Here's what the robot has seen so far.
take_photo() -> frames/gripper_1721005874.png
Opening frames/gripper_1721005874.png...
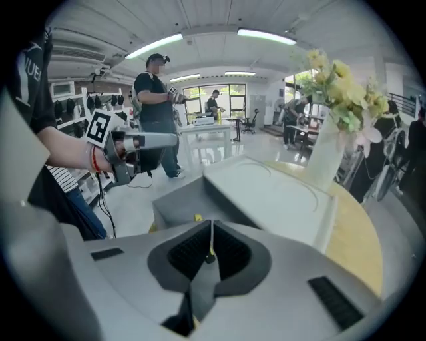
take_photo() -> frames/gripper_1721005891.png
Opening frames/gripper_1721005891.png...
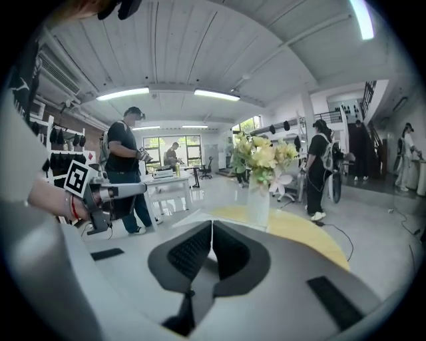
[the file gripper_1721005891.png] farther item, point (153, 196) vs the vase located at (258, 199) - point (153, 196)
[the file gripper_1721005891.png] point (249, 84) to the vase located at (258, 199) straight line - 328.4 centimetres
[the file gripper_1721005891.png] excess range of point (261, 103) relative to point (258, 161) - 289.2 centimetres
